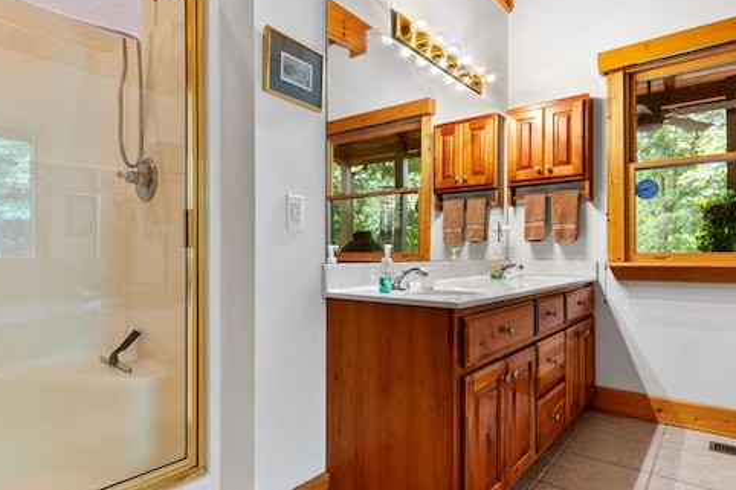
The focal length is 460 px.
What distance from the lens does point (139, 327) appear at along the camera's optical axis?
194 centimetres

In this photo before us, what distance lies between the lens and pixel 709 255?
2633 mm

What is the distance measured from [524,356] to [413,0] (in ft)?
6.12

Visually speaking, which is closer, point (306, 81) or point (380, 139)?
point (306, 81)

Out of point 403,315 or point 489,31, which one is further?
point 489,31

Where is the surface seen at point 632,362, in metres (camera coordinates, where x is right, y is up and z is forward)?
(1.65, -0.73, 2.85)

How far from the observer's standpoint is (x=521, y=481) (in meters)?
2.01

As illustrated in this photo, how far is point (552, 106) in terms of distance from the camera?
10.1ft

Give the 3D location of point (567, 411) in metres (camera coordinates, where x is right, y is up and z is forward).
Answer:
(1.03, -0.86, 2.37)

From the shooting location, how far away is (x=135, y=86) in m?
1.98

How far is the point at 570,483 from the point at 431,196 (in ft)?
4.85

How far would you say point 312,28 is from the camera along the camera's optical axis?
1822 mm

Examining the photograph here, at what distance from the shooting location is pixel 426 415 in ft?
4.99

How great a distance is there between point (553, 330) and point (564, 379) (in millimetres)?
314

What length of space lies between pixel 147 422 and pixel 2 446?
54 cm

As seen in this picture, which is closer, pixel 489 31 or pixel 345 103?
pixel 345 103

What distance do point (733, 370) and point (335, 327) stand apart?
91.5 inches

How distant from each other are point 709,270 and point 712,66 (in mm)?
1198

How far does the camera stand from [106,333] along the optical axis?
2.01 metres

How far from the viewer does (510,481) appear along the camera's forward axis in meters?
1.76

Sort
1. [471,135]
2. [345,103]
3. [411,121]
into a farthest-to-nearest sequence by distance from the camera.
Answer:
[471,135] → [411,121] → [345,103]

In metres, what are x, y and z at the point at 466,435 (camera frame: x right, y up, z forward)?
(0.32, -0.62, 1.49)

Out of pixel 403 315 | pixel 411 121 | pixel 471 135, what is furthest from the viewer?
pixel 471 135
